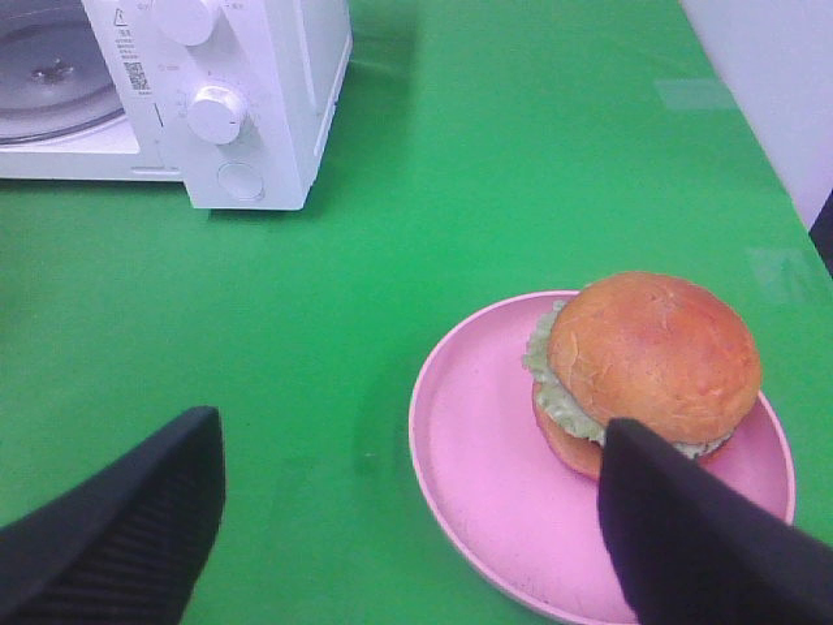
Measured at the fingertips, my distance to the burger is 9.3 inches.
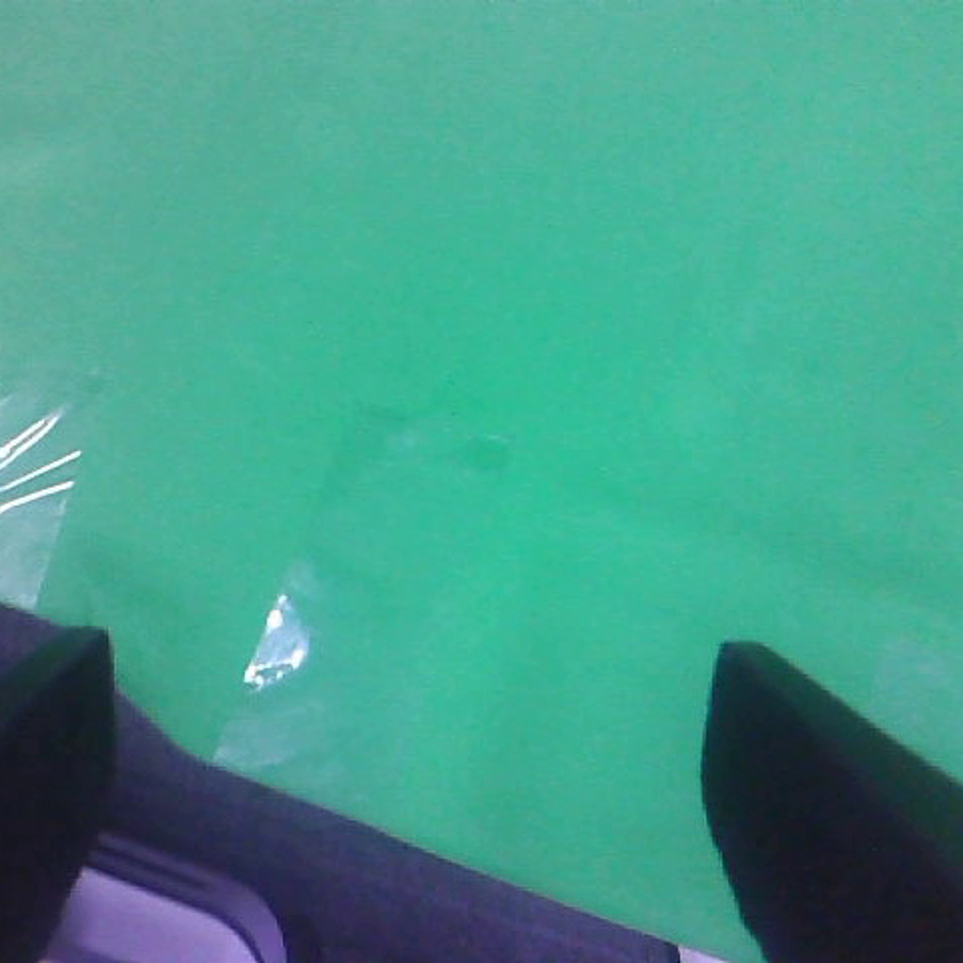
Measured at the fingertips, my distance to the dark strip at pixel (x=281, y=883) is 9.4 inches.
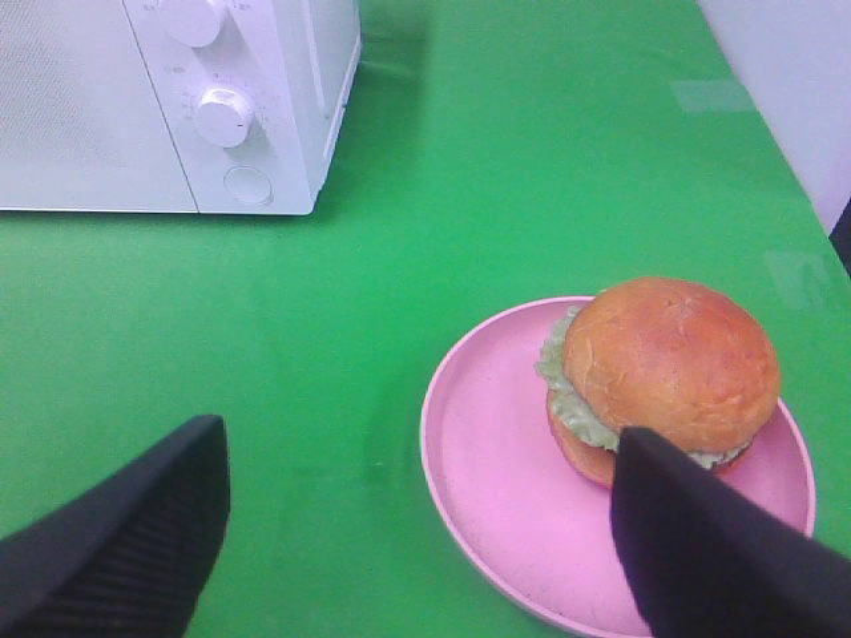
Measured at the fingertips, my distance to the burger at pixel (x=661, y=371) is 9.3 inches.
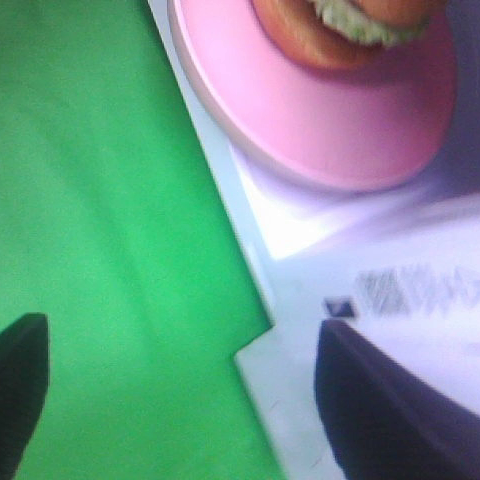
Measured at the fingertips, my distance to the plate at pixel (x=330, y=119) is 8.8 inches.
